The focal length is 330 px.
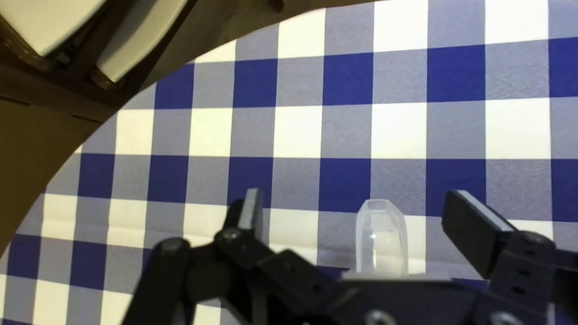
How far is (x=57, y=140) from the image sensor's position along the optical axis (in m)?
0.857

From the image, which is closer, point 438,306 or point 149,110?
point 438,306

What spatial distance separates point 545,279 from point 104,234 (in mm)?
341

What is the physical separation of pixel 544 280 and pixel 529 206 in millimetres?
178

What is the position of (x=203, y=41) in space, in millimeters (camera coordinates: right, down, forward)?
(-289, -414, 1127)

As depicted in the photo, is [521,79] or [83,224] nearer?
[521,79]

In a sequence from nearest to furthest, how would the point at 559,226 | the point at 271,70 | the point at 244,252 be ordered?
the point at 244,252, the point at 559,226, the point at 271,70

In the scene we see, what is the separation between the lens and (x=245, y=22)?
1101 mm

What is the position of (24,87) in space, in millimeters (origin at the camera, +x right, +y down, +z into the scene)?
(-545, -156, 685)

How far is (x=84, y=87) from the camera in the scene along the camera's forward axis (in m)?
0.688

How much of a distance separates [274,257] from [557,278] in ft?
0.322

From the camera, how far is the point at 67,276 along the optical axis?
1.072ft

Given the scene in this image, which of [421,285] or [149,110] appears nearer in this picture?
[421,285]

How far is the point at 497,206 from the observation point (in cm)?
23.7

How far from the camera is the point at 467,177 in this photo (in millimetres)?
244

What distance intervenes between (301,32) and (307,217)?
159 millimetres

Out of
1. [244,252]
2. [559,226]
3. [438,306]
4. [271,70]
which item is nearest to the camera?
[438,306]

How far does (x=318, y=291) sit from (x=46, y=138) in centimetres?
97.4

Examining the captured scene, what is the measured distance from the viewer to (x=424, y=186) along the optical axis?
250 mm

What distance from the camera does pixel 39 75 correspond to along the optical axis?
63.7 centimetres

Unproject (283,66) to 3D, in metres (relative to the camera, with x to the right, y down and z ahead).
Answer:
(-0.004, -0.085, 0.289)

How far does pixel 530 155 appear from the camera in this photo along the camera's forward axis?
0.235 meters

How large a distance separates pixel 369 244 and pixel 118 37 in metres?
0.682
